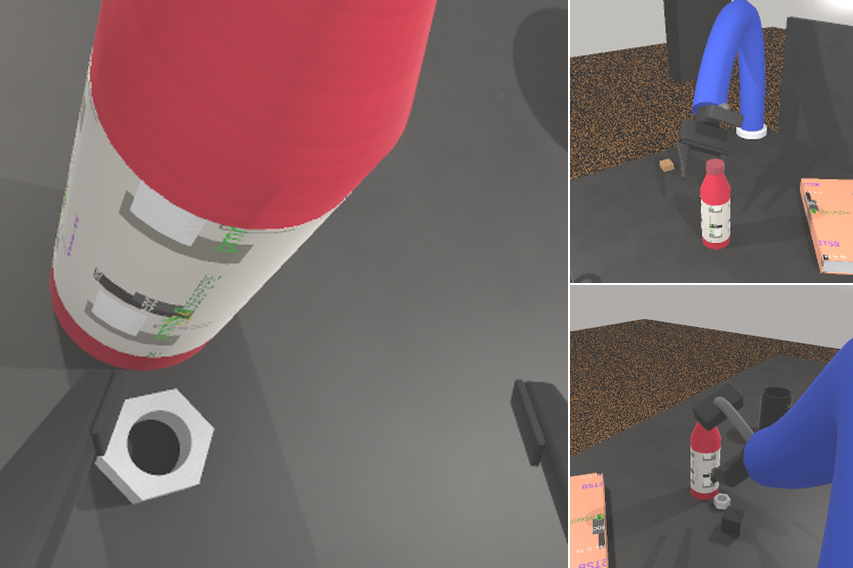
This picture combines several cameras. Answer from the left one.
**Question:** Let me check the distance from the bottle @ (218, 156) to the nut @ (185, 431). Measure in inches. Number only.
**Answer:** 4.3

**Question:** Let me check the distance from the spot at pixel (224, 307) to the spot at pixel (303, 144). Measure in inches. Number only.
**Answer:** 2.6

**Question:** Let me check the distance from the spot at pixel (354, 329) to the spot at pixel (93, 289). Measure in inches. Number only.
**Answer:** 3.9

